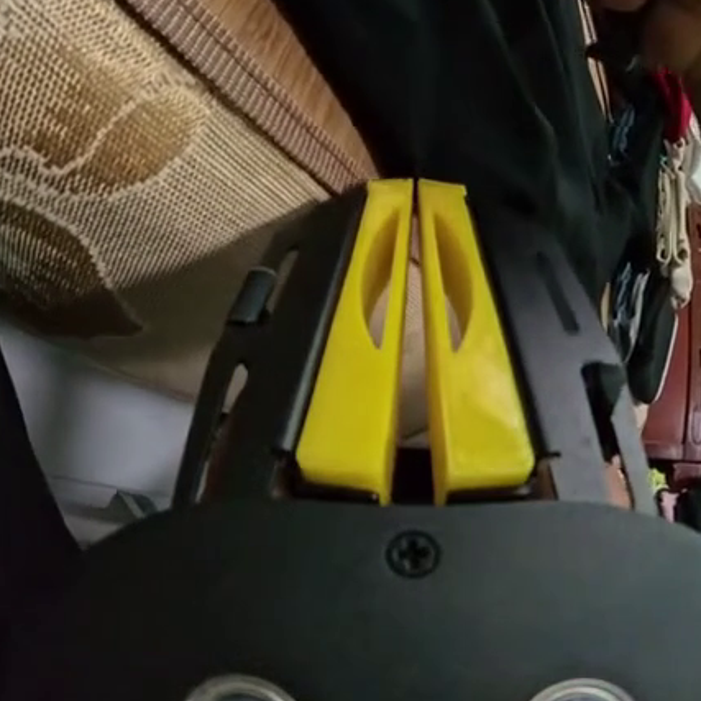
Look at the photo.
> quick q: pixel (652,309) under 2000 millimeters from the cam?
yep
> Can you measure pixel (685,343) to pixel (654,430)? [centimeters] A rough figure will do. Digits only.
46
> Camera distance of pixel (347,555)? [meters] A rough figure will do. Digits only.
0.06
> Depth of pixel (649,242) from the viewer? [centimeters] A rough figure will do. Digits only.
126
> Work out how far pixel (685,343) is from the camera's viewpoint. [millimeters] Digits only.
1830
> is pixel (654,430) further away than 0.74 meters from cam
yep
